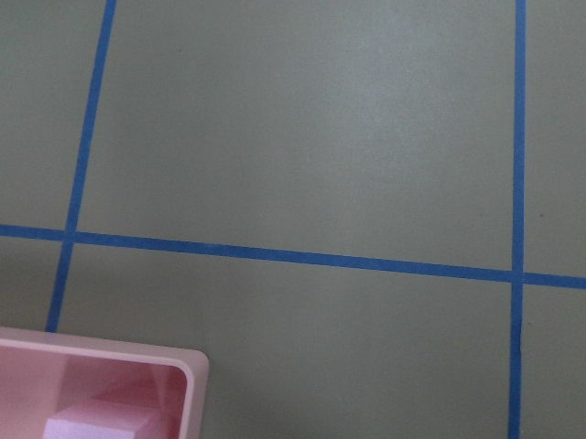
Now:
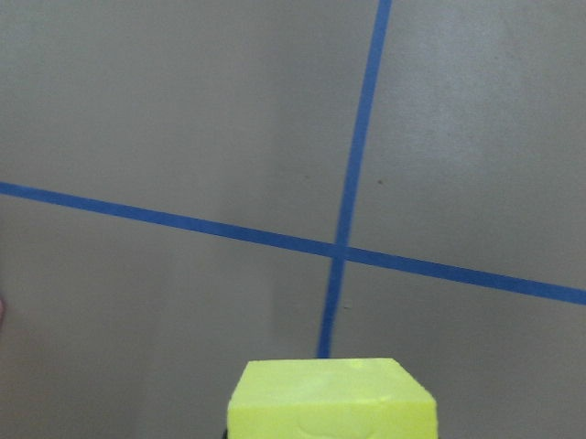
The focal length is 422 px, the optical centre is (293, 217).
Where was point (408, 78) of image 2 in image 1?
[548, 126]
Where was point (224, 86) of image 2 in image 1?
[391, 137]
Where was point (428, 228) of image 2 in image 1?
[584, 251]
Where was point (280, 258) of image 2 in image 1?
[468, 287]
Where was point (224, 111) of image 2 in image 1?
[395, 160]
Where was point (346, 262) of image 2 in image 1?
[524, 286]
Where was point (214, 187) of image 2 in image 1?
[398, 230]
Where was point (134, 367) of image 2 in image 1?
[352, 399]
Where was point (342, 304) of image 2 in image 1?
[526, 321]
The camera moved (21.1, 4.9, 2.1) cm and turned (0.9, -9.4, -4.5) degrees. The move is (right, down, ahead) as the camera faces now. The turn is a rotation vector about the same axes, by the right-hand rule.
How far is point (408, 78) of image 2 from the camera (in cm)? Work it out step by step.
Match in image 1: (548, 126)
Lens distortion: small
With the camera's turn undone = (548, 126) rotated by (-0.9, 9.4, 4.5) degrees = (660, 148)
Disparity in x = 660 - 408 = 252 px
Pixels from centre = 660 - 293 = 367 px
Depth = (focal length × move right - pixels from centre × move ahead) / disparity = (422 × 21.1 - 367 × 2.1) / 252 = (8904.2 - 770.7) / 252 = 8133.5 / 252 = 32.3 cm
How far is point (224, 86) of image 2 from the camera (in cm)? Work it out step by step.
Match in image 1: (391, 137)
Lens distortion: small
With the camera's turn undone = (391, 137) rotated by (-0.9, 9.4, 4.5) degrees = (473, 151)
Disparity in x = 473 - 224 = 249 px
Pixels from centre = 473 - 293 = 180 px
Depth = (focal length × move right - pixels from centre × move ahead) / disparity = (422 × 21.1 - 180 × 2.1) / 249 = (8904.2 - 378) / 249 = 8526.2 / 249 = 34.2 cm
